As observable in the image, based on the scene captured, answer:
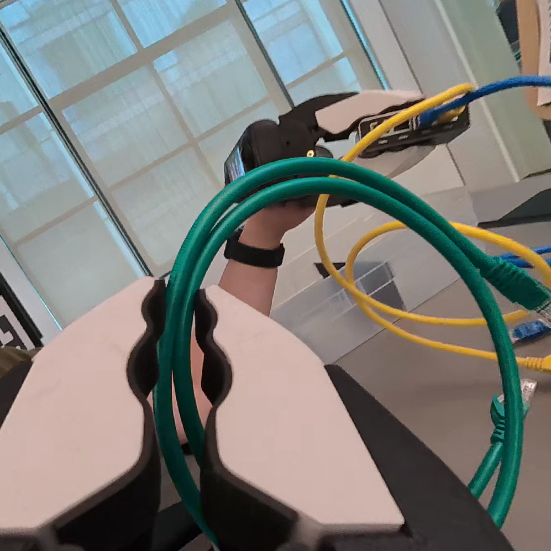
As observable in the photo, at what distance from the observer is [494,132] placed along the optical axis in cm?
348.6

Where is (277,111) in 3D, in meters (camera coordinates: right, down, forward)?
(-0.041, -1.176, 3.430)

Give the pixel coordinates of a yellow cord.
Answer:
(433, 321)

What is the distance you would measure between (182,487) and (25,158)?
10.505 ft

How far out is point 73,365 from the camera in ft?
0.283

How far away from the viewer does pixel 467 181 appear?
3.873 metres

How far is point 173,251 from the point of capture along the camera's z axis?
10.179 ft

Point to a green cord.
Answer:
(288, 184)

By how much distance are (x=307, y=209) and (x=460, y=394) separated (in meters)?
0.219

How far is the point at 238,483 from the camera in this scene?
0.222 feet

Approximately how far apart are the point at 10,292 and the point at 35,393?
1028 mm

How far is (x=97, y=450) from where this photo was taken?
6.9cm

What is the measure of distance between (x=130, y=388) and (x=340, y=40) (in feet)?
13.022

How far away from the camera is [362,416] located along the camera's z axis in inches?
3.36

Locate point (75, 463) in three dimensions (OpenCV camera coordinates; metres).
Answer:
(-0.033, 0.031, 0.065)

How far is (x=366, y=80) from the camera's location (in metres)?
3.700
